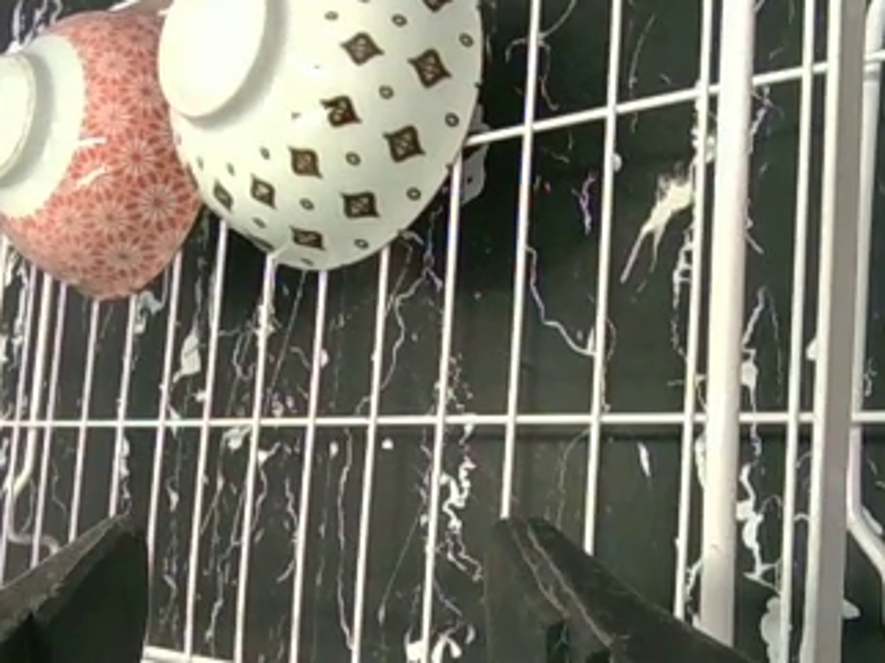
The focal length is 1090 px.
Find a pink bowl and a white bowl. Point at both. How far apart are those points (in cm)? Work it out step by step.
Pink bowl: at (78, 163), depth ≈ 38.6 cm
White bowl: at (322, 48), depth ≈ 30.3 cm
Offset across the image ≈ 9.3 cm
Depth offset = 38.6 - 30.3 = 8.3 cm
Straight-line distance = sqrt(offset across the image^2 + depth offset^2) = sqrt(9.3^2 + 8.3^2) = 12.5 cm
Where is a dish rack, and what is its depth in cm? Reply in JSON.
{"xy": [23, 323], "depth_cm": 56.5}
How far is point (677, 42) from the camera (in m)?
0.333
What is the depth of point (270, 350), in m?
0.440
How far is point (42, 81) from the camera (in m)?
0.388
